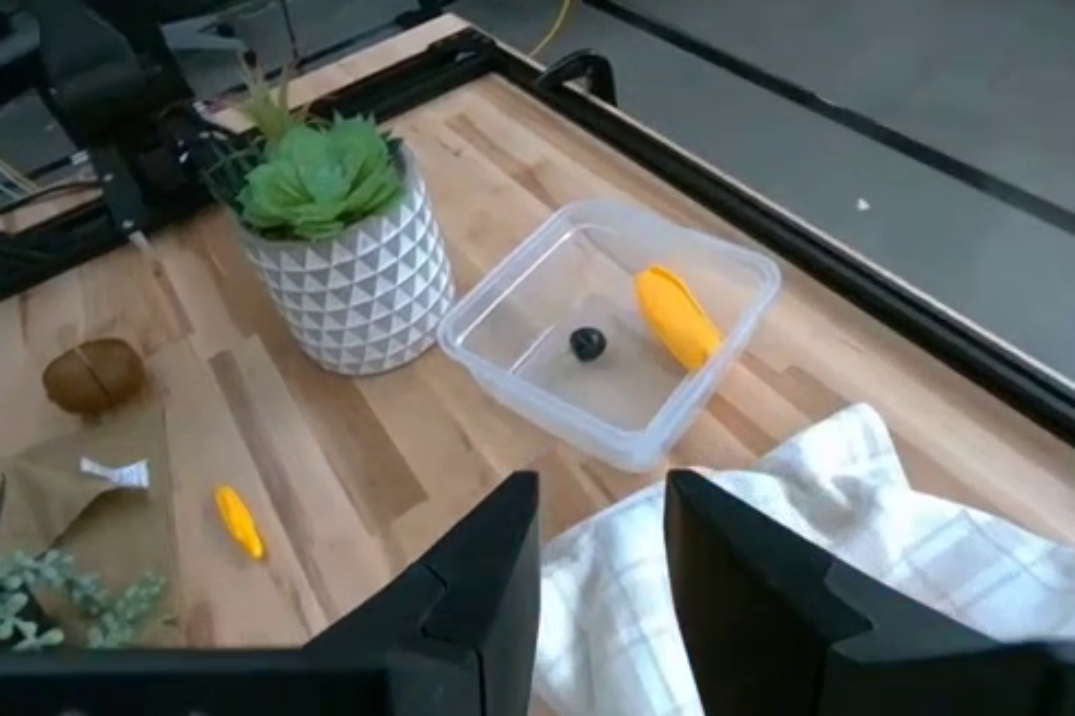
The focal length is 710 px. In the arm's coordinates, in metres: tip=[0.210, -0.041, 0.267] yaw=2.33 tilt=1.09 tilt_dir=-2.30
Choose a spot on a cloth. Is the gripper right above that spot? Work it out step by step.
Cloth: at (1003, 581)
Where the gripper would land: below the image
Offset right in the image: about 0.170 m
Offset up in the image: about 0.091 m
Image right, in the arm's axes = (cos(yaw), sin(yaw)) = (cos(2.33), sin(2.33)) = (-0.688, 0.725)
Image up, in the arm's axes = (-sin(yaw), cos(yaw)) = (-0.725, -0.688)
Move = offset right * image right + offset up * image up = 0.170 * (-0.688, 0.725) + 0.091 * (-0.725, -0.688) = (-0.183, 0.061) m
Goal = tip + move = (0.210, -0.041) + (-0.183, 0.061) = (0.027, 0.020) m
Length of the move = sqrt((-0.183)^2 + 0.061^2) = 0.193 m
Lined up (within 0.02 m)? 0.193 >= 0.02, so no
